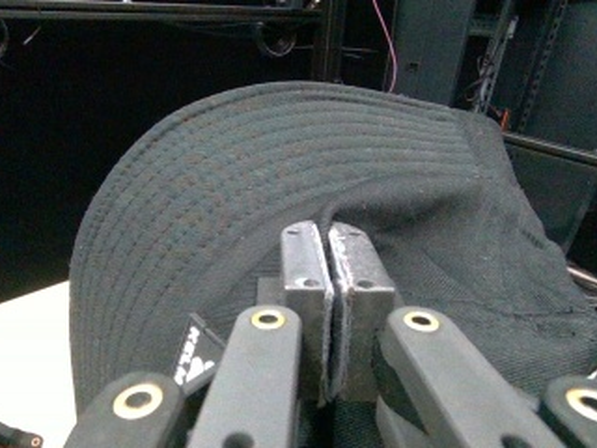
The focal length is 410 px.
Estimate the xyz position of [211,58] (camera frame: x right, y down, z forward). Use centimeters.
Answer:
(-27.2, -51.7, 125.4)

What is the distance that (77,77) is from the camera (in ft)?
3.35

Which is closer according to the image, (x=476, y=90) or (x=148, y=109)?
(x=148, y=109)

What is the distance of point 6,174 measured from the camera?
997mm

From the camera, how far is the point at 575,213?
4.500 ft

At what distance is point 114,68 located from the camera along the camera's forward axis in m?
1.07

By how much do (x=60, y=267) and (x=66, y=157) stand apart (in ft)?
1.12

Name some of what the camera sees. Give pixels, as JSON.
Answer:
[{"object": "brim", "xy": [258, 187]}]

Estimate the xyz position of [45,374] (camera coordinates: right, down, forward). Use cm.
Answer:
(-28.8, 17.1, 44.6)

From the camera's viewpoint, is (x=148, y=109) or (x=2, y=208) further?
(x=148, y=109)

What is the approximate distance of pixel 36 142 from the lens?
1016 millimetres

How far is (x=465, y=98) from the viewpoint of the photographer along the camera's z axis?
1.78 meters

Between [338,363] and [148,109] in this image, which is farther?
[148,109]

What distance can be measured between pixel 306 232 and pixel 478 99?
1915 mm

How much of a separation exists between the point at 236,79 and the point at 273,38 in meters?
0.20

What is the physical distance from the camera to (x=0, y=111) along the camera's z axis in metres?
0.94

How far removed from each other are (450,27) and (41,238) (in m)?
1.35

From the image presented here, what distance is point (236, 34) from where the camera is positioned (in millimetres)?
1275
